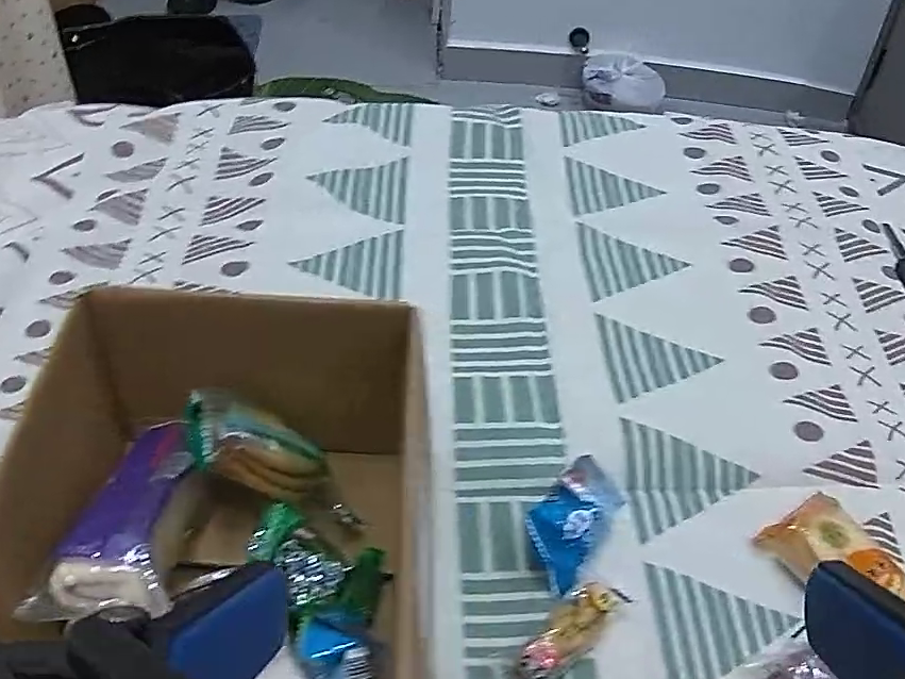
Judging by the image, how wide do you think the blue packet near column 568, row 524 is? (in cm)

3.4 cm

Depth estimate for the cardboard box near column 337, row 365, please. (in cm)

34.1 cm

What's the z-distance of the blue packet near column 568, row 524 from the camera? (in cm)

34.5 cm

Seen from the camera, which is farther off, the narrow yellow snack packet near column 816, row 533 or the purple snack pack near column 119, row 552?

The narrow yellow snack packet

